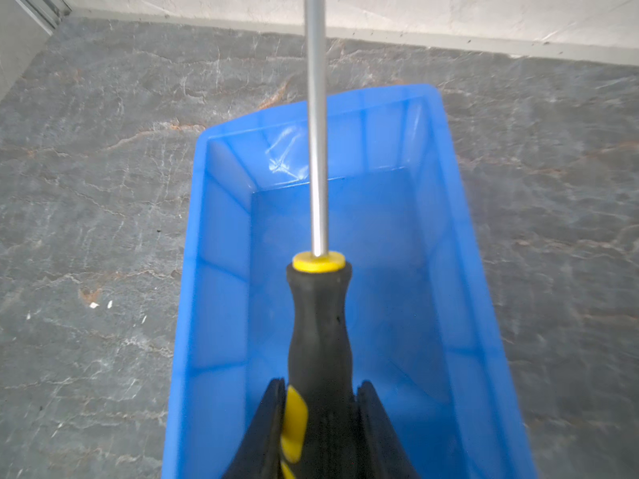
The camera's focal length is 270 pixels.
Find the distance between the bin seen at [221, 248] and the camera. Roughly is fine. Use a full sentence. In this image, the depth of the bin seen at [221, 248] is roughly 149 mm.
If I'm looking through this camera, how far away is the spot at pixel [51, 189]? Roughly is fine. Use a full sentence. The camera depth at the spot at pixel [51, 189] is 250 mm.
The spot at pixel [452, 219] vs the spot at pixel [606, 230]: is the first one farther from the camera? Reply YES or NO. NO
